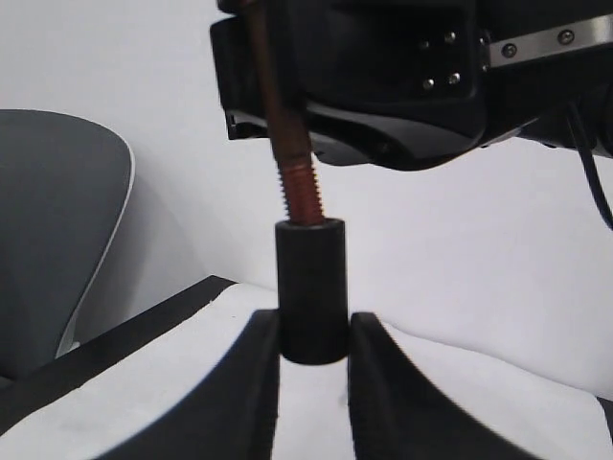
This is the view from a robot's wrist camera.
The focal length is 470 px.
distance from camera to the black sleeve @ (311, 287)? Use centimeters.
11.4 centimeters
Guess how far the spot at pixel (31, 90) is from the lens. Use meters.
0.917 meters
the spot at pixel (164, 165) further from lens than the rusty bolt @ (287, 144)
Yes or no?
Yes
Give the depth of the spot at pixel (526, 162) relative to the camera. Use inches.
25.0 inches
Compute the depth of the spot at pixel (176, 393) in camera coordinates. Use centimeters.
54.7 centimeters
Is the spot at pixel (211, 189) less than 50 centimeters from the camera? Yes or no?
No
